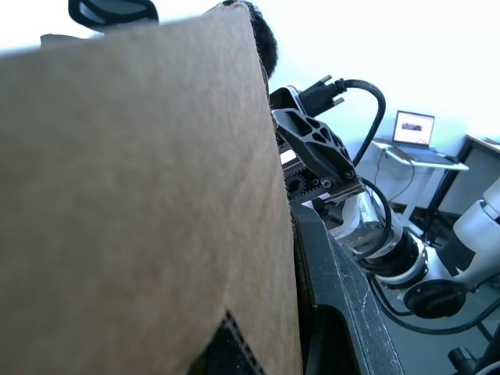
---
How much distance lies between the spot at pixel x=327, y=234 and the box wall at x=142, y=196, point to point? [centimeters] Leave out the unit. 5
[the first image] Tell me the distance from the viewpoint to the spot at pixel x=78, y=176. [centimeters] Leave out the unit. 4
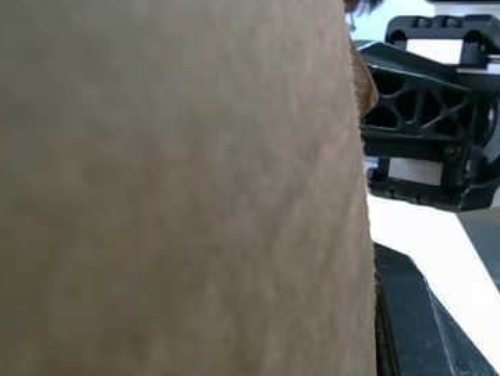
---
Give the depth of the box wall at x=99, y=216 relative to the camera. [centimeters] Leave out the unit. 4
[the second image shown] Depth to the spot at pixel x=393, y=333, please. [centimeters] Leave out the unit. 6
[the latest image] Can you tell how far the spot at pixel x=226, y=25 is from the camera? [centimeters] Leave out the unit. 5
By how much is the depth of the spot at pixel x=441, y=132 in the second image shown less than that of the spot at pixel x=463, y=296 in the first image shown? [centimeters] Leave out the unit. 17
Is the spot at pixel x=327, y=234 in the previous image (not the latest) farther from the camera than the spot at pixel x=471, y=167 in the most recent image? No.
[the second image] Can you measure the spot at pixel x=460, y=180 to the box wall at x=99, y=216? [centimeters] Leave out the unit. 15
